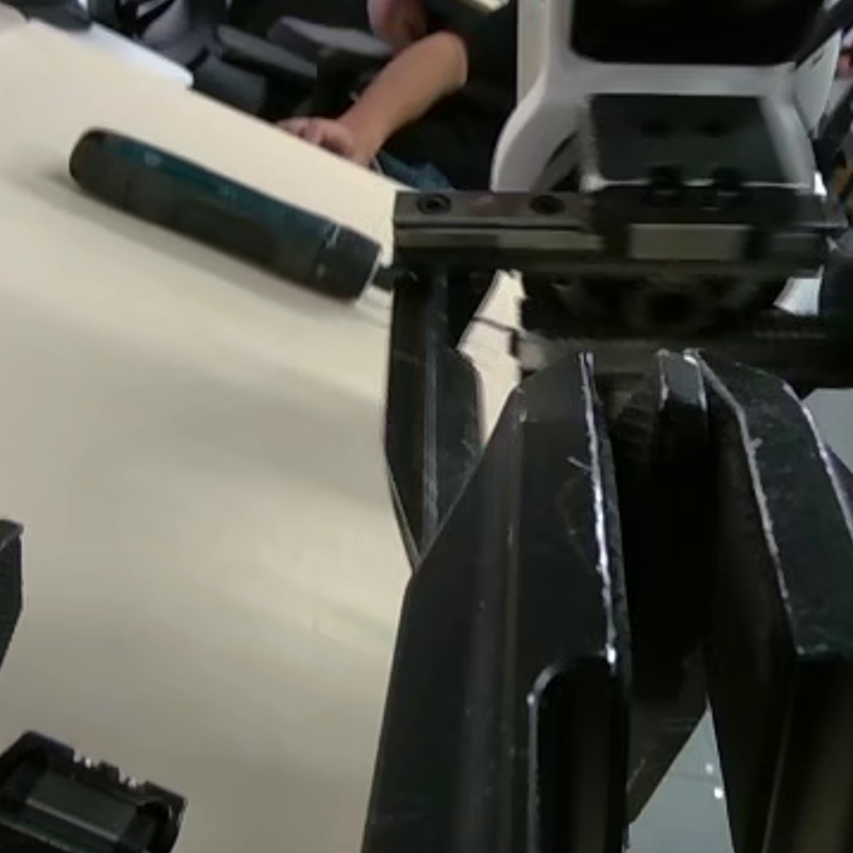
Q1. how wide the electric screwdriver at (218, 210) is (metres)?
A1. I'd say 0.036 m.

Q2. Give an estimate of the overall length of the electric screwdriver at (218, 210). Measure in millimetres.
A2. About 169 mm.

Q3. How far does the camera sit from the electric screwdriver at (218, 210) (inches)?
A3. Estimated at 19.7 in.

